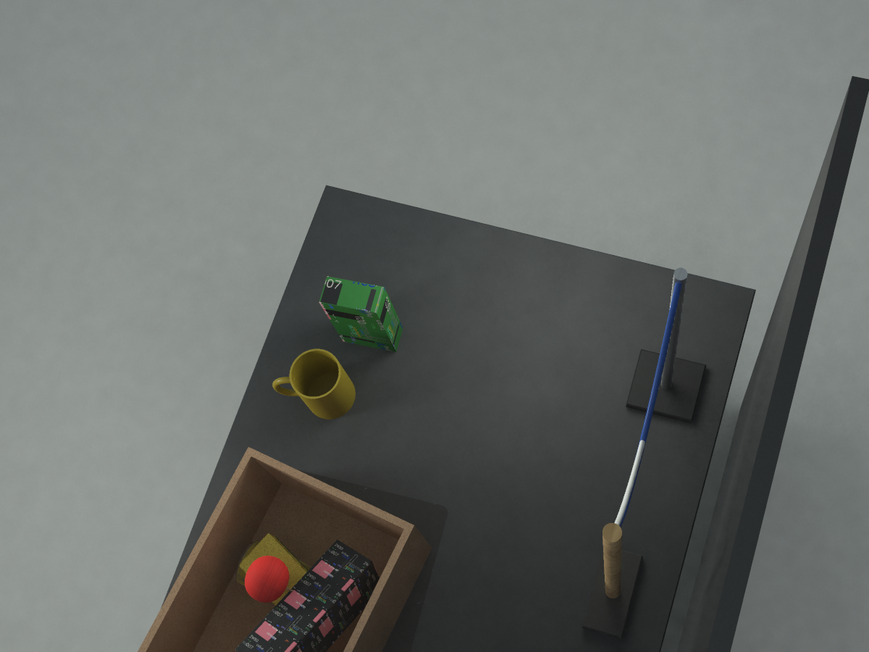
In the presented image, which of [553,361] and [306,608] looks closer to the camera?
[306,608]

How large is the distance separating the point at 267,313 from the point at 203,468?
14.17 inches

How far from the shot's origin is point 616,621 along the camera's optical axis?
168.3 cm

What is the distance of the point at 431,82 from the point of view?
277.4 cm

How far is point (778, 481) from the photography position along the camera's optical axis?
235.4cm

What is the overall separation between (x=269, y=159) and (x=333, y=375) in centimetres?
101.7

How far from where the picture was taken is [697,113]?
2654mm

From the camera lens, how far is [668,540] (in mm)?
1726

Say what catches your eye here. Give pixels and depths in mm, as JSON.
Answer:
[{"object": "box", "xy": [361, 314], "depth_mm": 1747}]

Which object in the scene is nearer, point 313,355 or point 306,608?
point 306,608

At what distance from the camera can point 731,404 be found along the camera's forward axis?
2419 millimetres

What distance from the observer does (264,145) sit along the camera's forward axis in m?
2.777

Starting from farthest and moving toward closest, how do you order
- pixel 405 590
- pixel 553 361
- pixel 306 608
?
pixel 553 361 > pixel 405 590 > pixel 306 608

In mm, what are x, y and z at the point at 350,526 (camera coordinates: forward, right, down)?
(1794, -125, 296)

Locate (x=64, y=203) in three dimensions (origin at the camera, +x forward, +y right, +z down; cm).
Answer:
(279.7, -85.1, -28.3)

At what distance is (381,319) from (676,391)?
1.461ft

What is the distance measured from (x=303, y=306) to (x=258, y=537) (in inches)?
14.63

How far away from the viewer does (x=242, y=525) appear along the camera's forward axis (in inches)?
68.77
